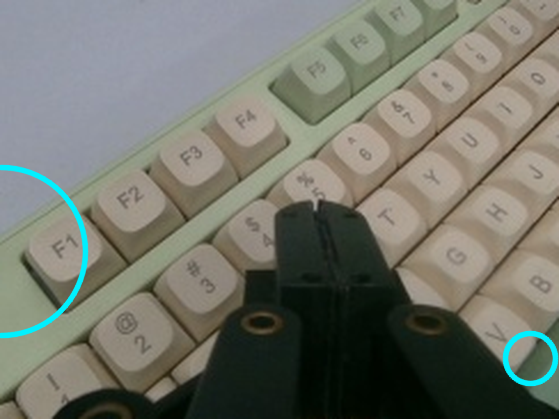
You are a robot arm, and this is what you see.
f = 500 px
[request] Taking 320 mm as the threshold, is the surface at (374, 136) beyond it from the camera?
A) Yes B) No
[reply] B) No
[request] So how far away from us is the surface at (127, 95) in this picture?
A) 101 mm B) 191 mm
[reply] B) 191 mm
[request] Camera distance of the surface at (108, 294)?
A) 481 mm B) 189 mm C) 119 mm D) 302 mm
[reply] C) 119 mm
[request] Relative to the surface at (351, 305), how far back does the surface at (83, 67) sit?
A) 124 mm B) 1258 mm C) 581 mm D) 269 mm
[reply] A) 124 mm
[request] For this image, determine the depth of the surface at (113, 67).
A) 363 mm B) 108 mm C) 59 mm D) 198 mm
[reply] D) 198 mm
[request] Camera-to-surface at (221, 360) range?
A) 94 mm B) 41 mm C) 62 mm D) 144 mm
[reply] C) 62 mm
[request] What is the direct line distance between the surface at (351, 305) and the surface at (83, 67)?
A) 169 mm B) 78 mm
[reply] A) 169 mm
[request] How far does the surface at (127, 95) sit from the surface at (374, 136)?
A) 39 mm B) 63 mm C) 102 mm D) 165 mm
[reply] C) 102 mm
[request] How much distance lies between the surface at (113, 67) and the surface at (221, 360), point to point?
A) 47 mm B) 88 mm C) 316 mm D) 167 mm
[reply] D) 167 mm
